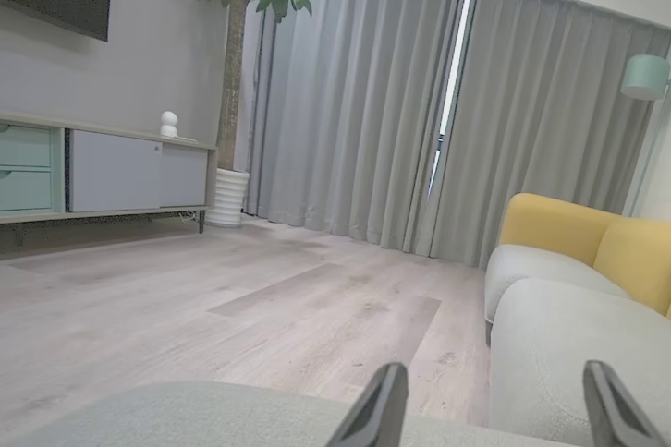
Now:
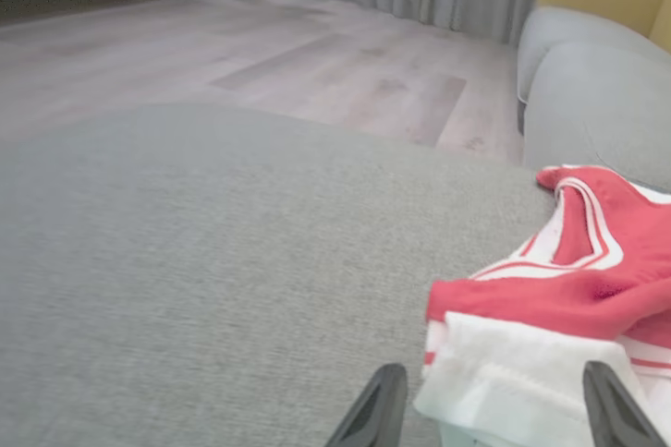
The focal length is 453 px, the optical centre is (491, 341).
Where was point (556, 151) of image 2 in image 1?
[515, 386]
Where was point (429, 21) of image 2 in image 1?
[410, 251]
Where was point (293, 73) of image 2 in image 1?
[287, 299]
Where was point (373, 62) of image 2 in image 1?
[360, 287]
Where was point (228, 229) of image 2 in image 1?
out of view
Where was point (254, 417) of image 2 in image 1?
out of view
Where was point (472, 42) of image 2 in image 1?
[447, 266]
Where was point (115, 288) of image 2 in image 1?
out of view
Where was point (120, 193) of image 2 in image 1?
out of view
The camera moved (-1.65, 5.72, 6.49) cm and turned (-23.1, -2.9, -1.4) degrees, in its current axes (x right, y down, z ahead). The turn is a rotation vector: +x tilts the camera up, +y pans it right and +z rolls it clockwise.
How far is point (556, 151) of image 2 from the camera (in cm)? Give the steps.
In image 1: (515, 386)
Lens distortion: small
Without the rotation = (515, 386) rotated by (23.1, 2.9, 1.4) degrees = (541, 200)
Disparity in y = 200 - 151 = 49 px
Pixels from centre = 200 - 341 = -141 px
Depth = (focal length * move down - pixels from centre * move ahead) / disparity = (453 * 5.72 - (-141) * 6.49) / 49 = (2591.16 - (-915.09)) / 49 = 3506.25 / 49 = 71.6 cm
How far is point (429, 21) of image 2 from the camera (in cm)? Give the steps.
In image 1: (410, 251)
Lens distortion: too large to triangulate
Depth: about 297.3 cm
